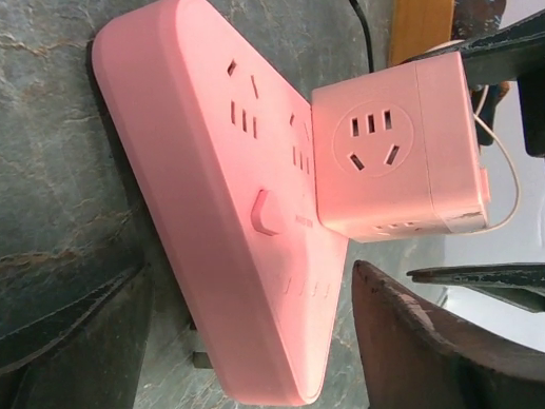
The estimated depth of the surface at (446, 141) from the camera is 16.5 cm.
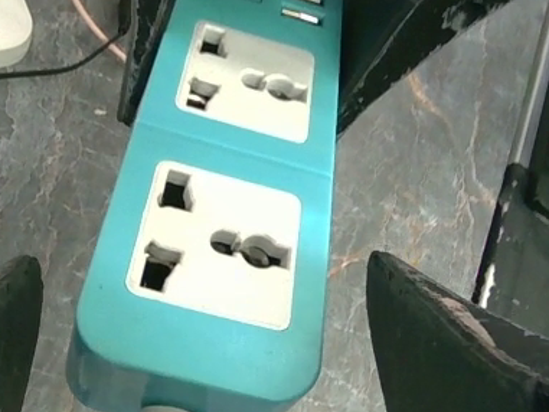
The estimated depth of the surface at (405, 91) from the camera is 38.9 cm.
